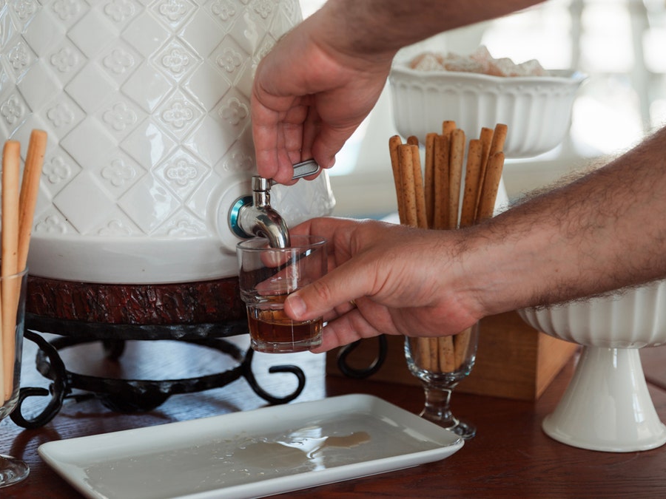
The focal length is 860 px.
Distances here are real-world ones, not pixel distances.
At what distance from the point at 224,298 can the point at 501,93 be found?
0.45m

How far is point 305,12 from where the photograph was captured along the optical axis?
13.8 ft

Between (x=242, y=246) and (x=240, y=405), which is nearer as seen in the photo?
(x=242, y=246)

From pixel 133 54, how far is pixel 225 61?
96 millimetres

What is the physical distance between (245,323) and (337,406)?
149 millimetres

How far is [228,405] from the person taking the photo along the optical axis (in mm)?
1051

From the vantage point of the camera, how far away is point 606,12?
194 inches

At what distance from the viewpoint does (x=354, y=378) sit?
1.15 m

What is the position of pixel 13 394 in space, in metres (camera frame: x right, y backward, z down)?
(-0.29, -0.78, 0.13)

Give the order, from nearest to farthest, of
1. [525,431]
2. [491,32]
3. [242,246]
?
[242,246]
[525,431]
[491,32]

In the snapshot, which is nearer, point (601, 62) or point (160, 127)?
point (160, 127)

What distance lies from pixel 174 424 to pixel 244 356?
29cm

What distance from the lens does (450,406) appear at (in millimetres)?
1052

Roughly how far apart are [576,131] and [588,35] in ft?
1.83

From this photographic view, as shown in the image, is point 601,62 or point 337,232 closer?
point 337,232

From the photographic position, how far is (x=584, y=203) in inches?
36.0

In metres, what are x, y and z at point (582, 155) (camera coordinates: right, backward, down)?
(1.49, -5.10, -0.56)

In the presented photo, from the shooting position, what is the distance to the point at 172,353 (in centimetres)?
126

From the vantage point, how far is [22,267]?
2.50ft

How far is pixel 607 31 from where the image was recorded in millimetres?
4955

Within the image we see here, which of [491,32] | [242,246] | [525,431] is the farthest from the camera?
[491,32]

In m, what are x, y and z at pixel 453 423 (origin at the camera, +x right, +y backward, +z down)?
(0.14, -0.97, 0.20)

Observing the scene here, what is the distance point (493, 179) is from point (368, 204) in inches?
141
